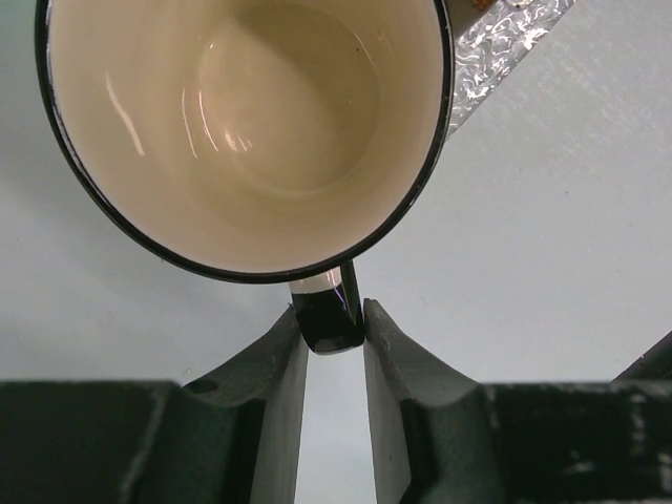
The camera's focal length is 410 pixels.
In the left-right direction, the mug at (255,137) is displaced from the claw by 26 mm to the left.
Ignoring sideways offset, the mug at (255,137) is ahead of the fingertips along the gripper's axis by 38 mm.
